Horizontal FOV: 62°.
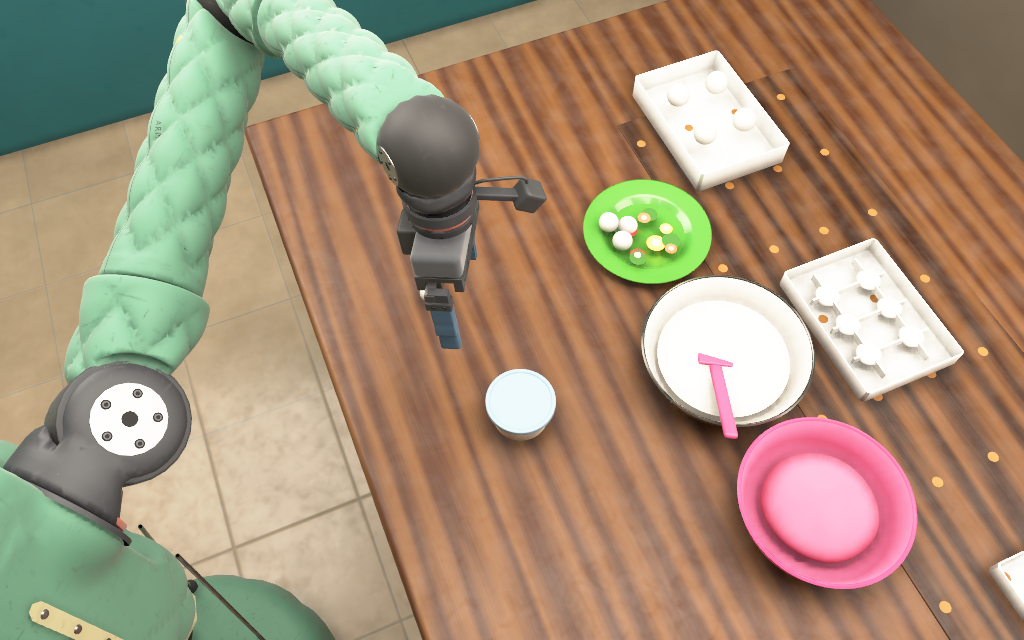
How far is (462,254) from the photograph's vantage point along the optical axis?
795 millimetres

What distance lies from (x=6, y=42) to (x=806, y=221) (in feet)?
6.850

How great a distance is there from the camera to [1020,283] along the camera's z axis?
56.23 inches

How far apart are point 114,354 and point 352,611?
115.9 centimetres

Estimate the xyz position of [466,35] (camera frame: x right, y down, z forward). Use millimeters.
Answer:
(-149, -930, 2794)

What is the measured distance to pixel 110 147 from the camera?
255.8 centimetres

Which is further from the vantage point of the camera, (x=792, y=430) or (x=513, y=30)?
(x=513, y=30)

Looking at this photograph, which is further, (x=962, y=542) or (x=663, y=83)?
(x=663, y=83)

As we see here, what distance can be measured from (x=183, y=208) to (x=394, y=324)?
19.05 inches

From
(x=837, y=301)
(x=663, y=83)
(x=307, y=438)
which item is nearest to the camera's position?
(x=837, y=301)

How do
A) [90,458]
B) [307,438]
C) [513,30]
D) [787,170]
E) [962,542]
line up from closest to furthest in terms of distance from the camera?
[90,458]
[962,542]
[787,170]
[307,438]
[513,30]

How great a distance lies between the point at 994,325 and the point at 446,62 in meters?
1.868

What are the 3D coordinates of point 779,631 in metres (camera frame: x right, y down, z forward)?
(0.360, 0.419, 1.151)

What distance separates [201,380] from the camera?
2.167m

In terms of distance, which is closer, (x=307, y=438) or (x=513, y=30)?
(x=307, y=438)

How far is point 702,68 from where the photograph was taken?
5.455ft

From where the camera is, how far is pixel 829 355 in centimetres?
135.3

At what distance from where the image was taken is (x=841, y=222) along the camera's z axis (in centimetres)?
148.9

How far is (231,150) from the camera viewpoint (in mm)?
1021

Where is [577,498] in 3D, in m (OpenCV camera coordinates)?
(0.095, 0.260, 1.245)

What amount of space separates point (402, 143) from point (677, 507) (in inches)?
29.59

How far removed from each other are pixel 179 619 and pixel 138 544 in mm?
104

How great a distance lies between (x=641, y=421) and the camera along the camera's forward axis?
1305 millimetres
